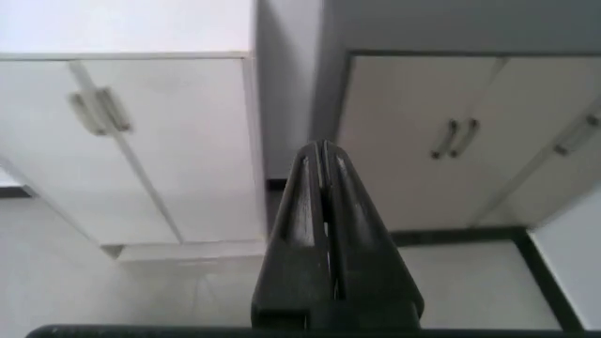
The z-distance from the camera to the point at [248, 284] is 106.0 centimeters.
